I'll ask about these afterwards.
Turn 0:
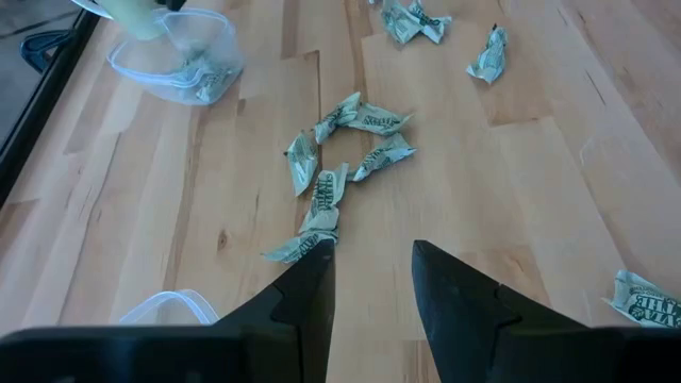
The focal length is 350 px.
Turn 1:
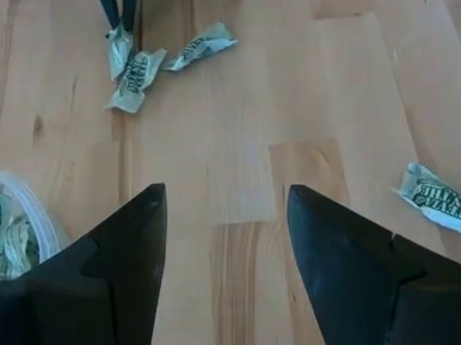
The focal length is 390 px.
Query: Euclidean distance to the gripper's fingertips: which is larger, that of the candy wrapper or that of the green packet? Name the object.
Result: candy wrapper
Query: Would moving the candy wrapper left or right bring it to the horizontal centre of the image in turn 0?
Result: left
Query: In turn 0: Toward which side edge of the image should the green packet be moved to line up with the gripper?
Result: right
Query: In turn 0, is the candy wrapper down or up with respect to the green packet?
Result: up
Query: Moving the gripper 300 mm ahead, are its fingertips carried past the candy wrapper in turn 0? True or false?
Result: True
